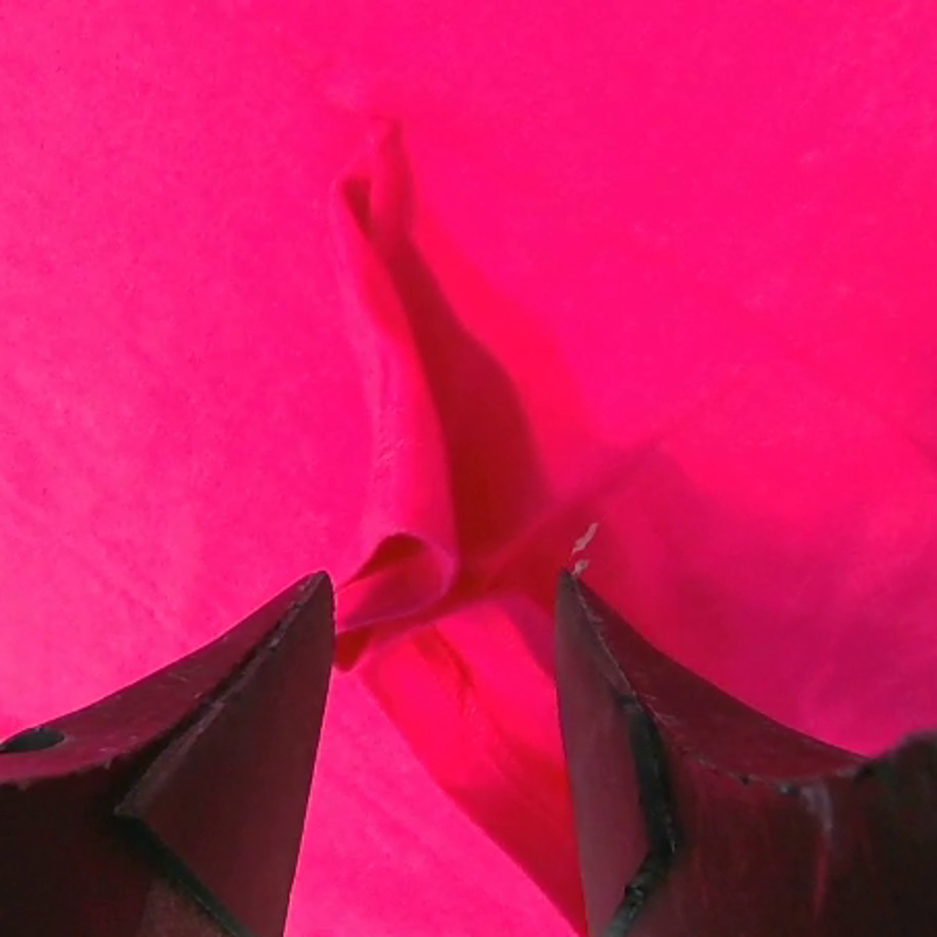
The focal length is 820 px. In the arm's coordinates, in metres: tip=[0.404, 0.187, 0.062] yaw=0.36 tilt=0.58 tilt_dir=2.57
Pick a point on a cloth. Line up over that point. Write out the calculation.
Cloth: pixel (441, 300)
Spot straight below the gripper: (512, 506)
Error right in the picture ≈ -0.016 m
Error up in the picture ≈ 0.045 m
Picture right, in the arm's axes = (cos(yaw), sin(yaw)) = (cos(0.36), sin(0.36)) = (0.936, 0.352)
Picture up, in the arm's axes = (-sin(yaw), cos(yaw)) = (-0.352, 0.936)
Move = error right × picture right + error up × picture up = -0.016 × (0.936, 0.352) + 0.045 × (-0.352, 0.936) = (-0.031, 0.036) m
Target = tip + move = (0.404, 0.187) + (-0.031, 0.036) = (0.373, 0.223) m
Distance to move = √((-0.031)² + 0.036²) = 0.048 m
Lined up before moving (within 0.02 m)? 0.048 ≥ 0.02, so no
